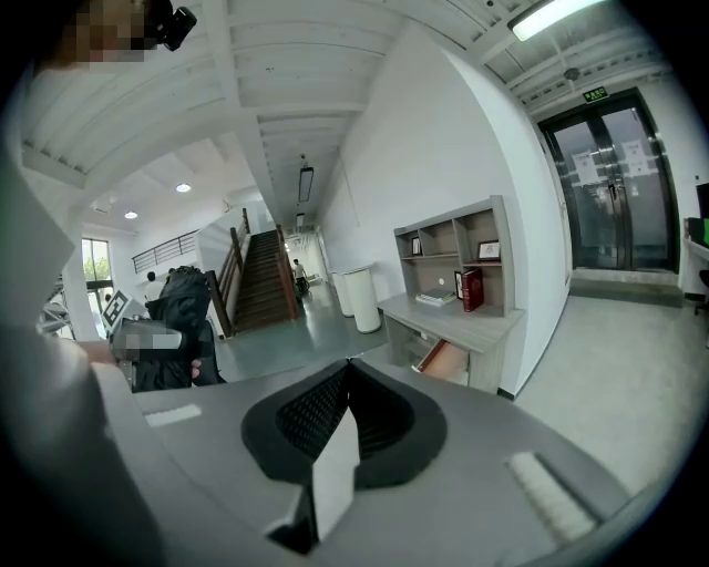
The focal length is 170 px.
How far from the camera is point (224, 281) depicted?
3441 mm

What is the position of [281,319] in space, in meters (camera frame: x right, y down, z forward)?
(-1.493, 0.846, 3.378)

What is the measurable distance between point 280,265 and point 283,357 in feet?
6.13

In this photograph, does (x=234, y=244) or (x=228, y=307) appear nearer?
(x=228, y=307)

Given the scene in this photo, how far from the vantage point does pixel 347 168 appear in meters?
2.37

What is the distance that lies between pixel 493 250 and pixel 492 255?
0.091ft

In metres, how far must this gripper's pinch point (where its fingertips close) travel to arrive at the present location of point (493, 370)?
1.23

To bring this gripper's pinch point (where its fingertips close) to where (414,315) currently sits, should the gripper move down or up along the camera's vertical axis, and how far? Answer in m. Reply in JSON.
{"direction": "down", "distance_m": 0.205}

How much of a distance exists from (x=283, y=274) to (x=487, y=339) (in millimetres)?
3314

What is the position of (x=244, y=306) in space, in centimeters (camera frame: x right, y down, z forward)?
(-263.8, 64.1, 366.8)

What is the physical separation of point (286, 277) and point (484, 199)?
129.65 inches

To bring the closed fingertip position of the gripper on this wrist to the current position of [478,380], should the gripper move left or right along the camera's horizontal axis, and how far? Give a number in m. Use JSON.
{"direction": "right", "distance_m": 0.712}

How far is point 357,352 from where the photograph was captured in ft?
5.66

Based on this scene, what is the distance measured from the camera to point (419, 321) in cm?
105.0

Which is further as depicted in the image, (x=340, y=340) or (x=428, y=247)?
(x=340, y=340)

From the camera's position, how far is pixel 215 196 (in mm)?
4765

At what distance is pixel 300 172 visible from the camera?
2280 mm

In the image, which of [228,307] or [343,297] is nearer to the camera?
[343,297]

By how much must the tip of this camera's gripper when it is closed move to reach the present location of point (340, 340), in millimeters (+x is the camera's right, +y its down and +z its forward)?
(-133, 728, 1970)

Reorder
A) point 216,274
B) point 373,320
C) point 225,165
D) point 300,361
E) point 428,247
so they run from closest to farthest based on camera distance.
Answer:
1. point 428,247
2. point 300,361
3. point 373,320
4. point 216,274
5. point 225,165

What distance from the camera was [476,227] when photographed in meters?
0.91

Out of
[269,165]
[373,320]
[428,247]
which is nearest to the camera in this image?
[428,247]

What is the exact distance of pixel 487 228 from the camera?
2.755 ft

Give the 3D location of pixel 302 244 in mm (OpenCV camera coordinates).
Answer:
(-1660, -1237, 5514)

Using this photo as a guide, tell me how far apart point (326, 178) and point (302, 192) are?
701 millimetres

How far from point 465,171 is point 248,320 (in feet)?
14.11

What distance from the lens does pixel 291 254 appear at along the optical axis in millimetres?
5518
